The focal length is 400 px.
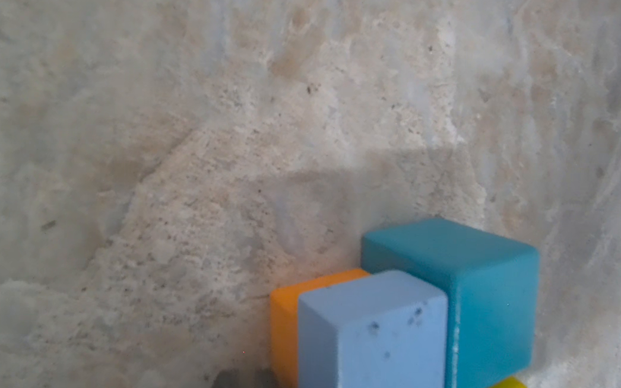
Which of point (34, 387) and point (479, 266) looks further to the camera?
point (479, 266)

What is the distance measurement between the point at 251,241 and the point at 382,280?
31 mm

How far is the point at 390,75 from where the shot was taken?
4.40 inches

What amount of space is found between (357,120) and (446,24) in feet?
0.134

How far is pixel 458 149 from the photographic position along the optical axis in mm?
132

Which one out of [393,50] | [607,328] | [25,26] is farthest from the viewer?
[607,328]

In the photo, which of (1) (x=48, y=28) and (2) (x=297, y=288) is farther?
(2) (x=297, y=288)

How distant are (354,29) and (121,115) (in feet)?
0.202

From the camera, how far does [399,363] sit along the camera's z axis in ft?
0.280

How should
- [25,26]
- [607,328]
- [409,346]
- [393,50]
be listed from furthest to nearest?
[607,328]
[393,50]
[409,346]
[25,26]

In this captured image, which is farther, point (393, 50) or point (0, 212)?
point (393, 50)

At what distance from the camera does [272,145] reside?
95 millimetres

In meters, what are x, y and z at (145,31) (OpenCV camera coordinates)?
(-0.034, -0.031, 0.074)

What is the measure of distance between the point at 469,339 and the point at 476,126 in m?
0.065

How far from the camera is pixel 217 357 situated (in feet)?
0.316

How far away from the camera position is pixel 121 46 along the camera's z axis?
0.237 ft

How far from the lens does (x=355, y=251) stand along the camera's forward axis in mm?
115

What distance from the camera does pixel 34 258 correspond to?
0.070 m

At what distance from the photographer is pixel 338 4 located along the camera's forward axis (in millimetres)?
99

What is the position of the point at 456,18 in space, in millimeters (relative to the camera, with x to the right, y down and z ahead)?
(42, -49, 122)

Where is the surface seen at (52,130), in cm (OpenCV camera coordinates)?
(-4.9, -1.1, 6.8)

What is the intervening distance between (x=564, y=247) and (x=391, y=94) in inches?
4.19

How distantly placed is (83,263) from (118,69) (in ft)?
0.122
